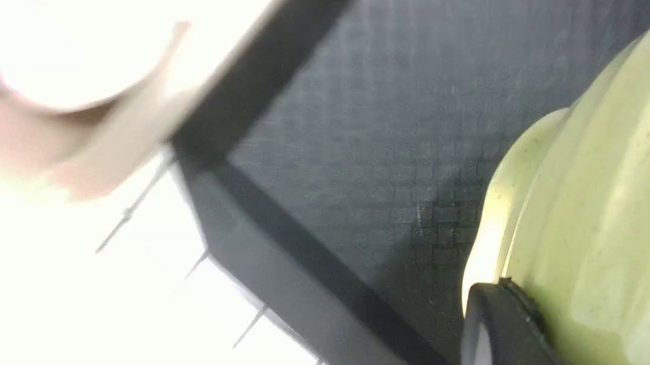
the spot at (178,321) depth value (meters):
0.26
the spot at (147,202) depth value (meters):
0.25
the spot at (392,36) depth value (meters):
0.25
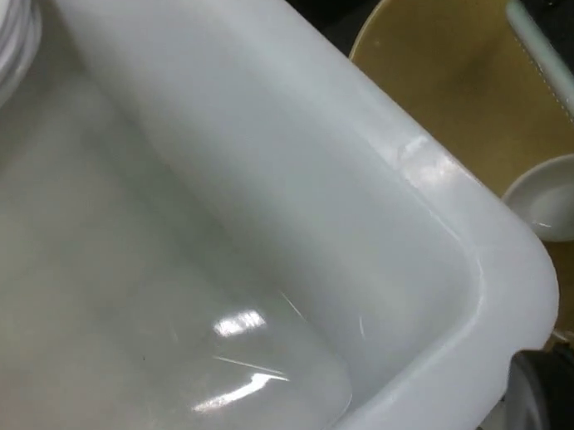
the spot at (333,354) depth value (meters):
0.34
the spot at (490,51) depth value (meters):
0.36
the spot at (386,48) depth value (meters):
0.33
